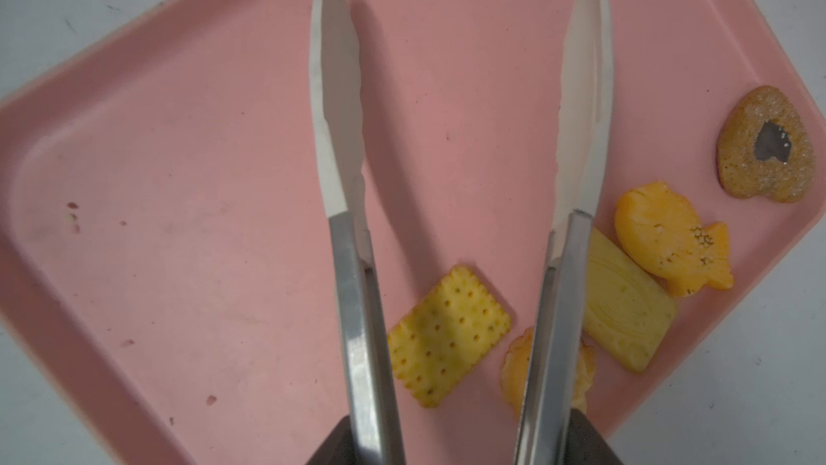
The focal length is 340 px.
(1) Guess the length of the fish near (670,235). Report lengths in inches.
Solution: 3.0 in.
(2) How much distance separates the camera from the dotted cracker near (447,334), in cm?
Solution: 16.7 cm.
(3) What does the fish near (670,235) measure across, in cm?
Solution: 4.0 cm.
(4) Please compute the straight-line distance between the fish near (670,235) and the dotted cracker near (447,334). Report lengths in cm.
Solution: 12.8 cm.
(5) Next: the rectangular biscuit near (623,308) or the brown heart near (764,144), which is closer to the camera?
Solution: The rectangular biscuit.
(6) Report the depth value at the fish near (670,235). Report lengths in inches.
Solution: 7.1 in.
